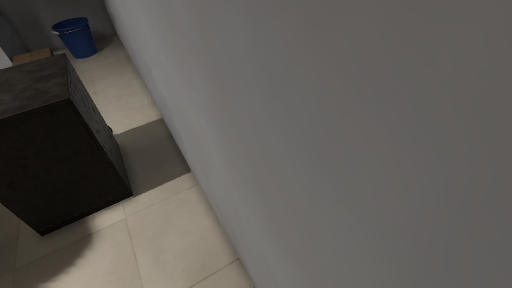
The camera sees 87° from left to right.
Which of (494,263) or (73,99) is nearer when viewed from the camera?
(494,263)

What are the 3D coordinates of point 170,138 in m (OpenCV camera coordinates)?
(-0.463, -0.030, 1.461)

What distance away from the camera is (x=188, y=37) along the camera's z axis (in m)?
0.368

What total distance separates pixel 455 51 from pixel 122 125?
172.0cm

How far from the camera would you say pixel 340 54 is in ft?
0.433

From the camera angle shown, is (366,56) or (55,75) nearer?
(366,56)

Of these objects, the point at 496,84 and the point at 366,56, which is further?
the point at 366,56

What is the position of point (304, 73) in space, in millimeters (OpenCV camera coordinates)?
(30, -43, 165)

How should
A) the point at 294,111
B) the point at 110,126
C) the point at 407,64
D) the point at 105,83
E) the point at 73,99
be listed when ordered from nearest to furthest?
the point at 407,64 → the point at 294,111 → the point at 73,99 → the point at 110,126 → the point at 105,83

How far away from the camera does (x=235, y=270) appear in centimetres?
92.1

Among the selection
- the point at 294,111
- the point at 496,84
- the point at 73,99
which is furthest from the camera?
the point at 73,99

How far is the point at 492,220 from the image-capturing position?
9.9cm

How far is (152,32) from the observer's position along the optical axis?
63.3cm

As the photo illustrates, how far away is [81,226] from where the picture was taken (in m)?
1.098

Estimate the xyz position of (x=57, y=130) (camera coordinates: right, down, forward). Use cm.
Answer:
(-64.7, -4.4, 88.0)

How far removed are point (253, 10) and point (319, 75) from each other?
75 millimetres

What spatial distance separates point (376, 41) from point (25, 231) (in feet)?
4.779

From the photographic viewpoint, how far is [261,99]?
0.237 m

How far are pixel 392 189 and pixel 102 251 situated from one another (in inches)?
45.25

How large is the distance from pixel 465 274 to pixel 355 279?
11.0cm

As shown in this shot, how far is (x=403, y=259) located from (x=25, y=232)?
1.423 metres

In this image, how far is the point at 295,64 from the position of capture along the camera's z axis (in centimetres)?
16.9

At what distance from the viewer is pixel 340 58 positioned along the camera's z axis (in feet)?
0.437
